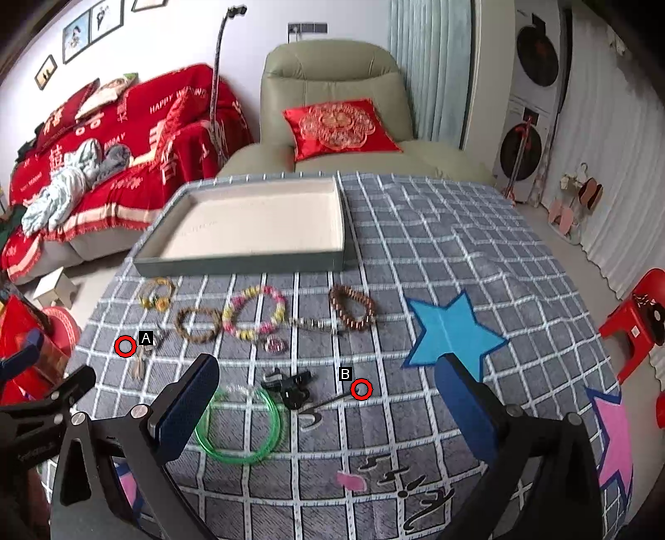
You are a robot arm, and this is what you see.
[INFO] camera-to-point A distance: 9.0 inches.
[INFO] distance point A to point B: 10.7 inches.
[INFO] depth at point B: 8.2 inches.
